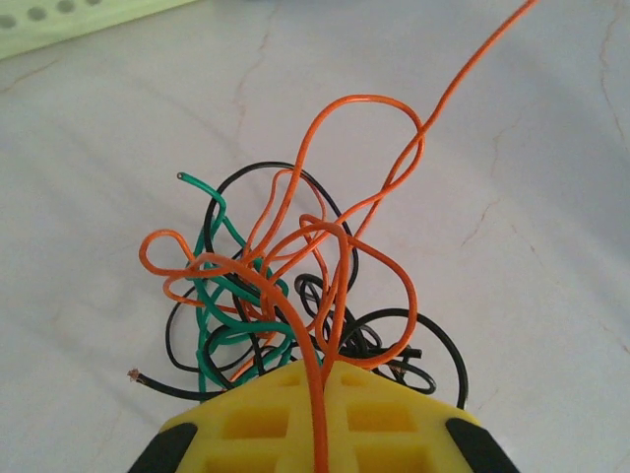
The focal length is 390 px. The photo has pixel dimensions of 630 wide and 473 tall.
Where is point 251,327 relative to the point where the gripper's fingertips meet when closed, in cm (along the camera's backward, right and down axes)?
(-5.4, -2.6, 0.0)

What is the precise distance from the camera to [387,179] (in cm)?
22.5

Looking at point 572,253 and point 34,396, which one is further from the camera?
point 572,253

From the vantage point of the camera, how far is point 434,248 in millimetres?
216

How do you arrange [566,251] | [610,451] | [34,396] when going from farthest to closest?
[566,251]
[610,451]
[34,396]

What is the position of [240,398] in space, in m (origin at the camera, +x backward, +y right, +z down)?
(-0.073, -0.014, 0.031)

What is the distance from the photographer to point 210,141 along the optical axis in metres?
0.216

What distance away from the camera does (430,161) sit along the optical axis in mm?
237

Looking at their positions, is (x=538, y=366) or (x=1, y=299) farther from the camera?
(x=538, y=366)

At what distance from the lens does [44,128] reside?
0.202 meters

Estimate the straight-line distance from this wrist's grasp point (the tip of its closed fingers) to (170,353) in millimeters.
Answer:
104

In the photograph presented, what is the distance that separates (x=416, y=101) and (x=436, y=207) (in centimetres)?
7.7

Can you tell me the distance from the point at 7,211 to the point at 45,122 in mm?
53

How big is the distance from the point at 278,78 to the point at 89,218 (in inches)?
5.35

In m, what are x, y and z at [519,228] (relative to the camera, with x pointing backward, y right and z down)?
(-0.231, 0.122, -0.005)

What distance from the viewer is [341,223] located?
0.676 feet

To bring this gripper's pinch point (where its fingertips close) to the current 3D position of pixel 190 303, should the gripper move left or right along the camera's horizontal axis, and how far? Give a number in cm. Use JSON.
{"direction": "left", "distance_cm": 5.7}

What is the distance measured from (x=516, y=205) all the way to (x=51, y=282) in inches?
10.03

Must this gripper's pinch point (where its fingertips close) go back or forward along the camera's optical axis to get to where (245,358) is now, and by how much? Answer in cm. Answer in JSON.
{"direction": "forward", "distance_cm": 8.4}

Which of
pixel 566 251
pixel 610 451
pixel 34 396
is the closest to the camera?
pixel 34 396

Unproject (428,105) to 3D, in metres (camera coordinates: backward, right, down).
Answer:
(-0.254, 0.074, -0.085)

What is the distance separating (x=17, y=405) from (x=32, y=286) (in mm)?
50

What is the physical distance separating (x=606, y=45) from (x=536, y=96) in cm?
10.0

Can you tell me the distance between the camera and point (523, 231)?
230 millimetres

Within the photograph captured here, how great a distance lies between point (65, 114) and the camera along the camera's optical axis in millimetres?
207

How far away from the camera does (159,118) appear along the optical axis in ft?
0.709

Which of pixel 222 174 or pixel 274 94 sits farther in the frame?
pixel 274 94
